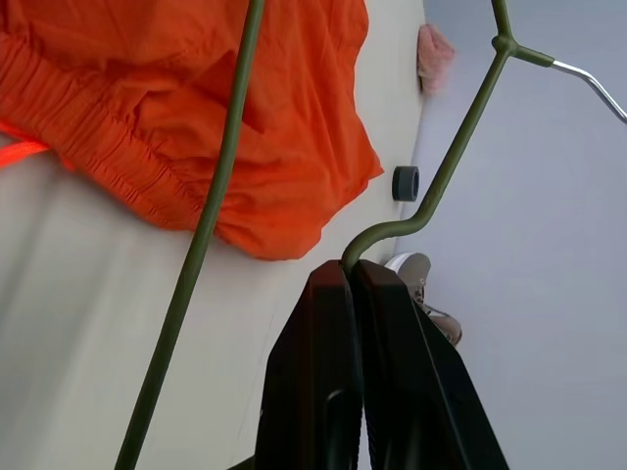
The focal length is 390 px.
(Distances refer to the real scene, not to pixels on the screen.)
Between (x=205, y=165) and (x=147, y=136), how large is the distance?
3.6 cm

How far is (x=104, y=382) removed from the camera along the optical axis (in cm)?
19.2

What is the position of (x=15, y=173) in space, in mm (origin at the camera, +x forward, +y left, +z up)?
(140, 109, 23)

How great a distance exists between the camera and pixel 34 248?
0.15 metres

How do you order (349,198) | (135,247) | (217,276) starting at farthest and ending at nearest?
(349,198) > (217,276) > (135,247)

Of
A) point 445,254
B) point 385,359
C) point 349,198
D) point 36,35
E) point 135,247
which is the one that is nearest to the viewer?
point 385,359

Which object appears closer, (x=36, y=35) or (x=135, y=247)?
(x=36, y=35)

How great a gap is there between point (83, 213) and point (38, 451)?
0.11 metres

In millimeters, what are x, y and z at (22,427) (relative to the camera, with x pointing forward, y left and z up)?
(159, 121, -80)

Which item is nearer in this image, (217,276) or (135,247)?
(135,247)

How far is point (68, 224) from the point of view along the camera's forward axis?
0.16 meters

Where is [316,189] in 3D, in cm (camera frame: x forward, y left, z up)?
(28.3, -0.5, 3.5)

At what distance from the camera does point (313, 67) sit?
32.5 centimetres

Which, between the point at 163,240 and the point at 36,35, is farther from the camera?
the point at 163,240

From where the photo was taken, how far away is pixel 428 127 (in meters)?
0.76

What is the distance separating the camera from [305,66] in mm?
316

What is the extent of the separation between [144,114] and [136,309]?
0.10 m

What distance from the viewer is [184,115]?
18.2 cm

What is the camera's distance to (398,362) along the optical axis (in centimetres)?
6.1

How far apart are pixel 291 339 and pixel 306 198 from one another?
0.699 ft

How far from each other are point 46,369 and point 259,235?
13.0cm

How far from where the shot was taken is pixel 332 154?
1.155ft
